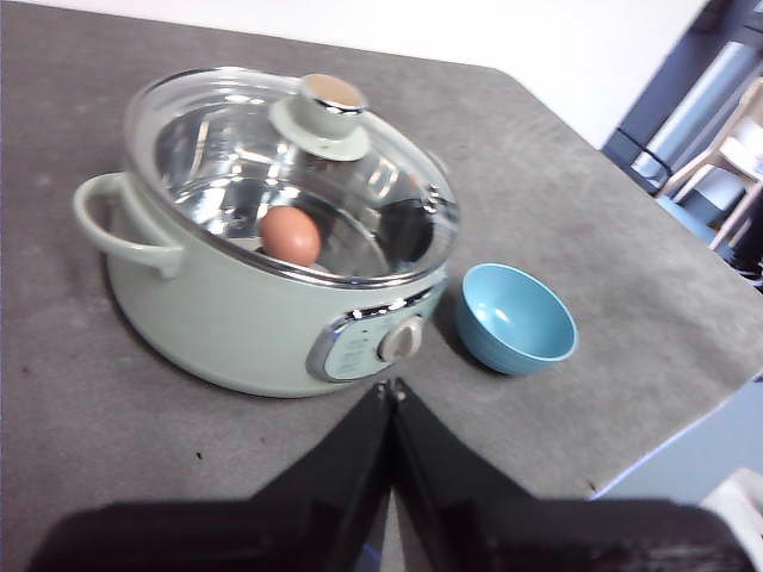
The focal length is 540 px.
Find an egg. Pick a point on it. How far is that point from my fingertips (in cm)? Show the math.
Where the fingertips would meet: pixel (390, 396), depth ≈ 13.3 cm
Egg: pixel (290, 234), depth ≈ 42.0 cm
Ahead = object depth − fingertip depth = 42.0 − 13.3 = 28.7 cm
Right of the fingertips ≈ -7.8 cm
Down from the fingertips ≈ -6.8 cm
Total distance = √(ahead² + right² + down²) = √(28.7² + (-7.8)² + (-6.8)²) = 30.5 cm
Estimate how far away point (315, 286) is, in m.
0.31
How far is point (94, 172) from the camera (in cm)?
50.0
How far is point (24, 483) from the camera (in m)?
0.30
